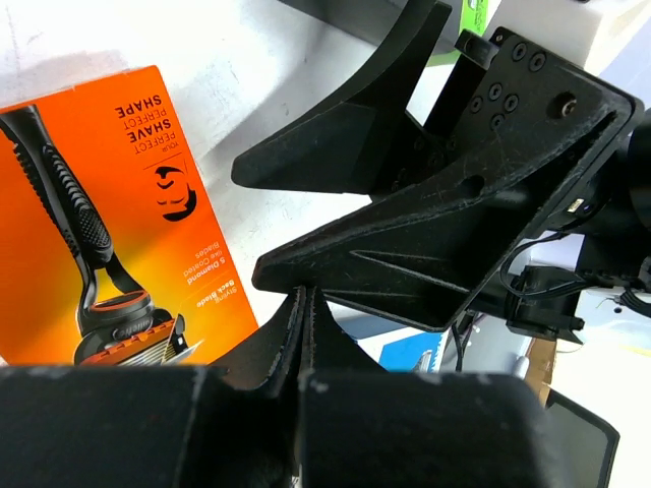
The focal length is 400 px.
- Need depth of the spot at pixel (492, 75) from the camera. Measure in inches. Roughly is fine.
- Roughly 6 in from the viewpoint.
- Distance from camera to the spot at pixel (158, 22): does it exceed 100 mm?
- Yes
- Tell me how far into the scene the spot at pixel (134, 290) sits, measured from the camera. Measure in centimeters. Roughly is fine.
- Somewhere near 17 cm.
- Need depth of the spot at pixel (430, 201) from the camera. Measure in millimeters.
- I'd say 131 mm.
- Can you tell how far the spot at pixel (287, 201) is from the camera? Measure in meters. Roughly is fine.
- 0.27 m or so.
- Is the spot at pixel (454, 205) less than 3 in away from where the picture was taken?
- No
